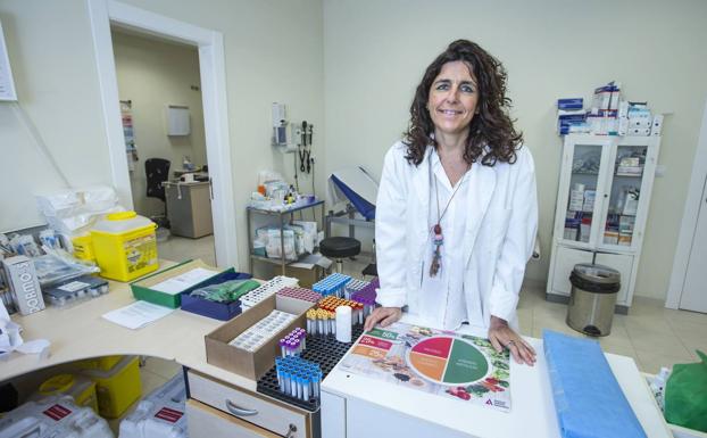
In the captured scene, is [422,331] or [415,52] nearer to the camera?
[422,331]

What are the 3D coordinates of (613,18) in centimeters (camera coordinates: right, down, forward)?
(207, -159, 282)

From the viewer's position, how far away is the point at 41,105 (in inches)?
68.4

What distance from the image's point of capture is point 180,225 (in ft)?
16.2

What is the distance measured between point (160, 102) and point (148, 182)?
1193mm

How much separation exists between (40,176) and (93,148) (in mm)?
296

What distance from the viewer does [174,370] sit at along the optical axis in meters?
2.32

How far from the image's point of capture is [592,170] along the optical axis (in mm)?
2945

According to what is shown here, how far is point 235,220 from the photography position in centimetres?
296

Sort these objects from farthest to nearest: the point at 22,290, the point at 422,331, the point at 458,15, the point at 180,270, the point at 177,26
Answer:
1. the point at 458,15
2. the point at 177,26
3. the point at 180,270
4. the point at 22,290
5. the point at 422,331

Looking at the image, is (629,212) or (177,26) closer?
(177,26)

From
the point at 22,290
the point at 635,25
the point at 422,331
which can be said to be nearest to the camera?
the point at 422,331

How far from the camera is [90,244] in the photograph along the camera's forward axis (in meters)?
1.78

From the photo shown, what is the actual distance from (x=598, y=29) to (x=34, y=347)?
4.02m

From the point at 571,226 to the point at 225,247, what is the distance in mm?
2933

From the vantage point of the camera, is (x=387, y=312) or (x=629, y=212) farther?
(x=629, y=212)

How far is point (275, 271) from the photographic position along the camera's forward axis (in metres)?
3.37

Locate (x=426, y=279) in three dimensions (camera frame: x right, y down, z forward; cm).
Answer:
(26, 21, 124)

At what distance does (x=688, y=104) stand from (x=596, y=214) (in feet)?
3.47

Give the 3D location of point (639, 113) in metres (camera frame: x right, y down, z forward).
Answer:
(2.16, -0.80, 2.68)

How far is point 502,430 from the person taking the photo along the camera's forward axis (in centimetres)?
74

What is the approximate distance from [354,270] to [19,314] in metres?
2.81

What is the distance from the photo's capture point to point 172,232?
5.07 meters
